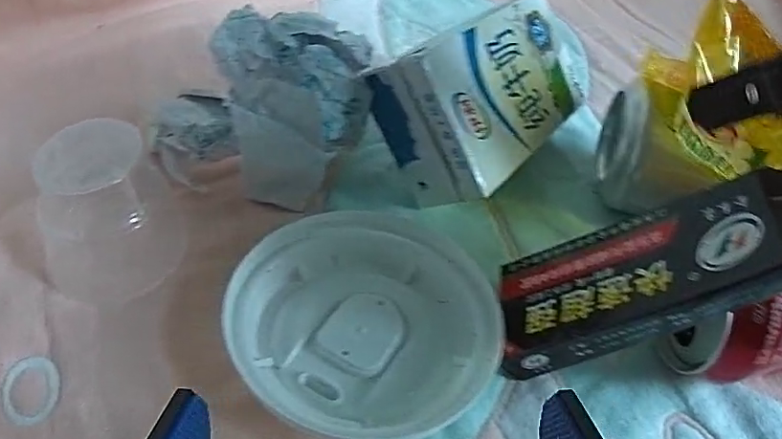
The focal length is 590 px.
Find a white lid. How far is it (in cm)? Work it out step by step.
Position in the image: (362, 326)
Edges: (223, 328), (502, 328)
Span in the image = 502 − 223 = 279 px
Real span ≈ 9.6 cm
Distance = focal length × real span ÷ span in the image = 590 × 9.6 ÷ 279 = 20.3 cm
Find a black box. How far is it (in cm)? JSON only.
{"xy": [745, 240], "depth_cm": 15.5}
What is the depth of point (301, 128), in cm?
20.7
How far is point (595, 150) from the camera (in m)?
0.299
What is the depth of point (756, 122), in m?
0.188
